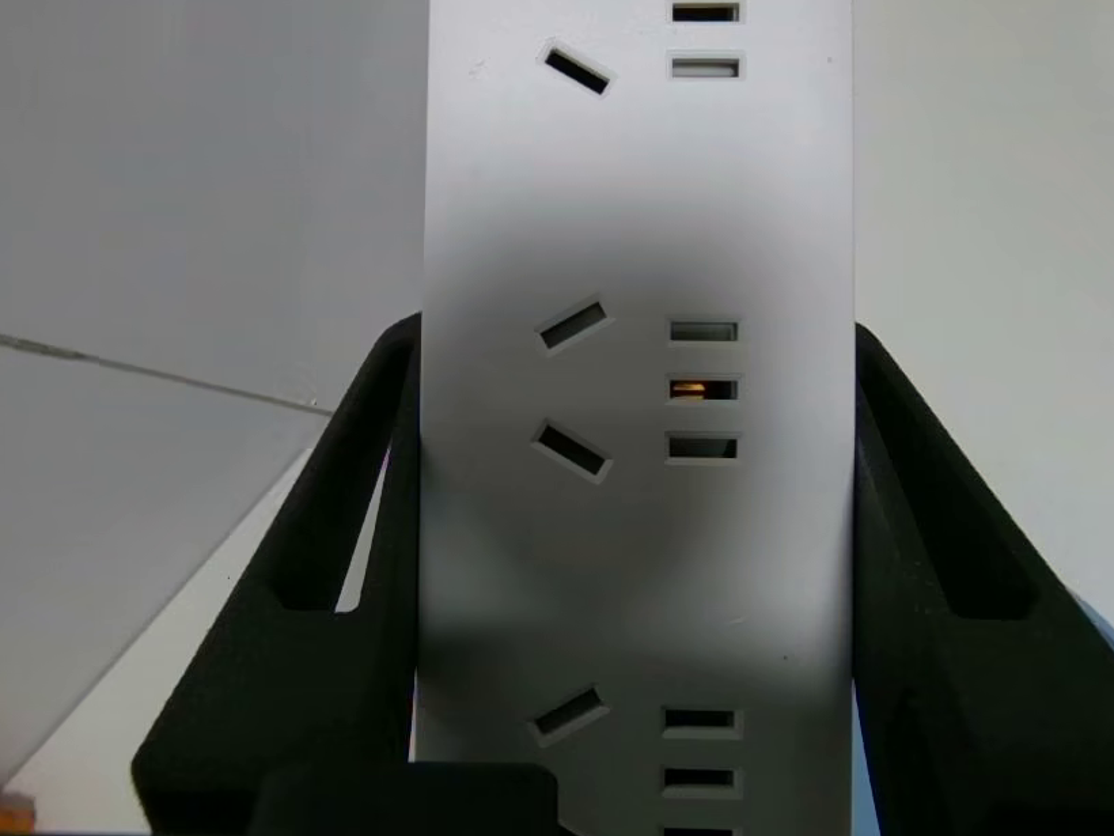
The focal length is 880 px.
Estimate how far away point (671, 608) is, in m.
0.106
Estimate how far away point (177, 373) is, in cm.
37.9
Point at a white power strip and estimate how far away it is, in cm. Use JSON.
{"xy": [639, 136], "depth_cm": 11.0}
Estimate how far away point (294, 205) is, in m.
0.355
